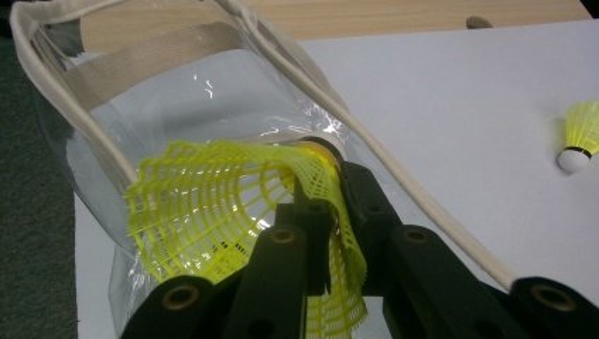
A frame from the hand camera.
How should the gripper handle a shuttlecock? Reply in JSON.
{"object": "shuttlecock", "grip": "gentle", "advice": "Avoid crushing the flexible skirt."}
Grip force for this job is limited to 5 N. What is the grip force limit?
The grip force limit is 5 N.
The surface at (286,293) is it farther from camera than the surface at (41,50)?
no
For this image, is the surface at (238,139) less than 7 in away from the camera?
no
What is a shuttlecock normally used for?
Playing badminton
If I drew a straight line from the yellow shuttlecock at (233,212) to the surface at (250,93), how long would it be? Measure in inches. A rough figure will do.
7 in
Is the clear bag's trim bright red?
No, the clear bag's trim is beige.
